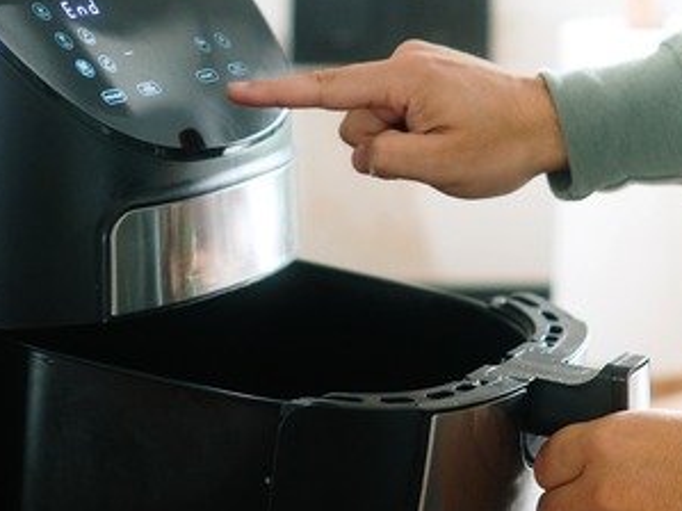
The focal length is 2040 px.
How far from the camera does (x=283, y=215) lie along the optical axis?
2.87ft

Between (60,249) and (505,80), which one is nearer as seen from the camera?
(60,249)

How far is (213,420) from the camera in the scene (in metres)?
0.75

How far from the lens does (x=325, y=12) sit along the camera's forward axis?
1.63 meters

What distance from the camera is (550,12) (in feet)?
5.41

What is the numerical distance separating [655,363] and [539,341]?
2.10 ft

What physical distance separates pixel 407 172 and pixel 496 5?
2.41 ft

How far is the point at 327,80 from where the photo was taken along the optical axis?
34.6 inches

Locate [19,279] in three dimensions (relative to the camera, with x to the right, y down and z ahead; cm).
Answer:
(-12, 1, 75)

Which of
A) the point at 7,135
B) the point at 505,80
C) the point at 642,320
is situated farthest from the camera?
the point at 642,320

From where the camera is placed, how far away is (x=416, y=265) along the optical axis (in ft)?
5.47

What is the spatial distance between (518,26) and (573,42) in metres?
0.19

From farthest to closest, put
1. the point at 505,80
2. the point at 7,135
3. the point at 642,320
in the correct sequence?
the point at 642,320, the point at 505,80, the point at 7,135

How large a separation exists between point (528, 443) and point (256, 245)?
0.46 feet

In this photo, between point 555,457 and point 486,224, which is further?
point 486,224

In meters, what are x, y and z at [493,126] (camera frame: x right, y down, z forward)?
(0.07, -0.06, 0.95)

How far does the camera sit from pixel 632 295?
4.84ft

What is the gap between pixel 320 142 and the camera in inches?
64.6

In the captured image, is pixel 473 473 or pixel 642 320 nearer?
pixel 473 473

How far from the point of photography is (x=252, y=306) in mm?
966

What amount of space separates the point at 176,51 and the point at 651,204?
0.70 metres

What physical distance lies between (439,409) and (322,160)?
2.99ft

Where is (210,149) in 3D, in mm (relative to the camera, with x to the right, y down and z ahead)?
(-51, -41, 797)
